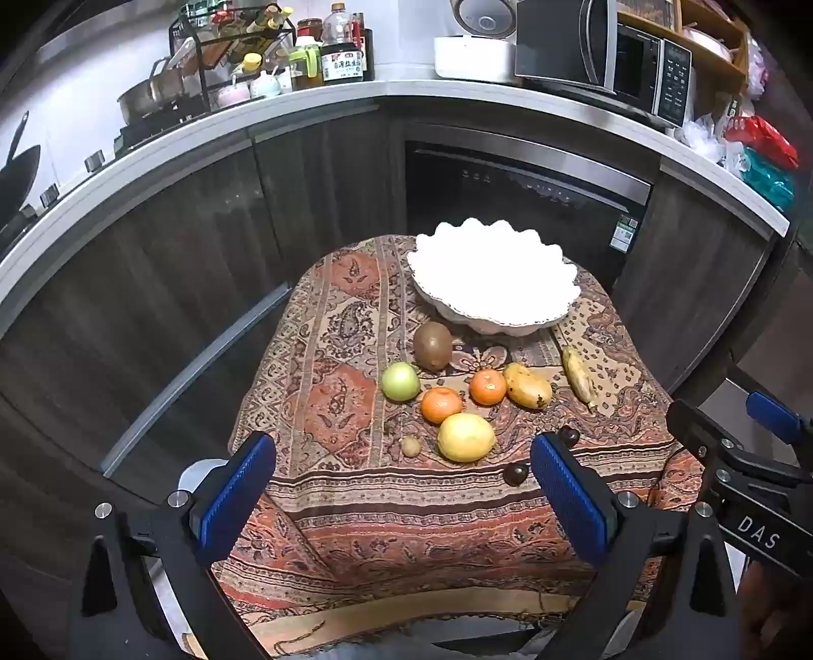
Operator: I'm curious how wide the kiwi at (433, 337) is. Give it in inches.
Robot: 2.0
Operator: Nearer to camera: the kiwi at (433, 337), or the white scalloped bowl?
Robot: kiwi
